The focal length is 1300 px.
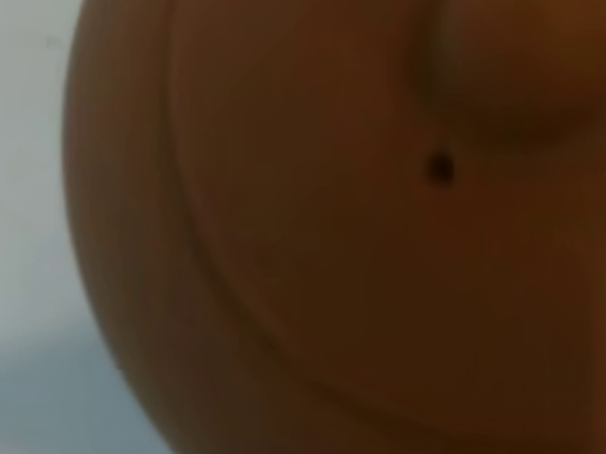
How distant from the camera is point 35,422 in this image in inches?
12.73

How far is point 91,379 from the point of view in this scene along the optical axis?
1.039ft

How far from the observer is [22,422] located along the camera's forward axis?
32.5 centimetres

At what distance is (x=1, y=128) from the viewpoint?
32.7 centimetres

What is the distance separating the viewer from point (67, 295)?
320mm
